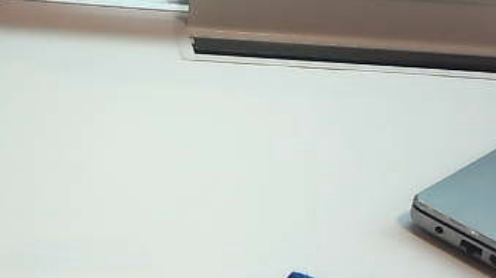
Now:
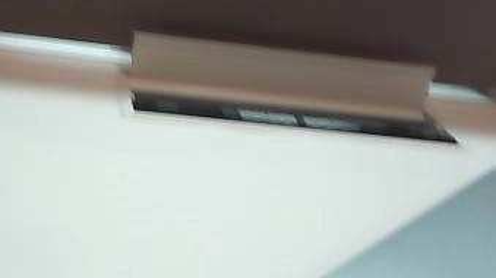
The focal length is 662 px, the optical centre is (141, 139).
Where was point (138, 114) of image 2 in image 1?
[199, 57]
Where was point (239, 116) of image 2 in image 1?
[307, 57]
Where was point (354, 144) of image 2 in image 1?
[435, 78]
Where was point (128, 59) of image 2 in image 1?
[185, 8]
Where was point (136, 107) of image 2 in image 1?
[197, 50]
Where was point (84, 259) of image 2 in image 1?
[153, 185]
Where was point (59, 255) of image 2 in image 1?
[126, 181]
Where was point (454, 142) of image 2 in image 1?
out of view
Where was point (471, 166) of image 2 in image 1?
out of view
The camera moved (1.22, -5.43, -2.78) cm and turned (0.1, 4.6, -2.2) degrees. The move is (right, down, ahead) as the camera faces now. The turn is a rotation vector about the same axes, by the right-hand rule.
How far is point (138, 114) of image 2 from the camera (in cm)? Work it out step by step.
In image 1: (199, 57)
Lens distortion: small
Without the rotation = (199, 57) rotated by (-0.1, -4.6, 2.2) degrees = (149, 60)
Disparity in y = 60 - 114 = -54 px
Pixels from centre = 60 - 139 = -79 px
Depth = (focal length × move down - pixels from centre × move ahead) / disparity = (662 × (-5.43) - (-79) × (-2.78)) / (-54) = (-3594.66 - 219.62) / (-54) = -3814.28 / (-54) = 70.6 cm
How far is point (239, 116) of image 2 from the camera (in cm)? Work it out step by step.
In image 1: (307, 57)
Lens distortion: small
Without the rotation = (307, 57) rotated by (-0.1, -4.6, 2.2) degrees = (254, 65)
Disparity in y = 65 - 116 = -51 px
Pixels from centre = 65 - 139 = -74 px
Depth = (focal length × move down - pixels from centre × move ahead) / disparity = (662 × (-5.43) - (-74) × (-2.78)) / (-51) = (-3594.66 - 205.72) / (-51) = -3800.38 / (-51) = 74.5 cm
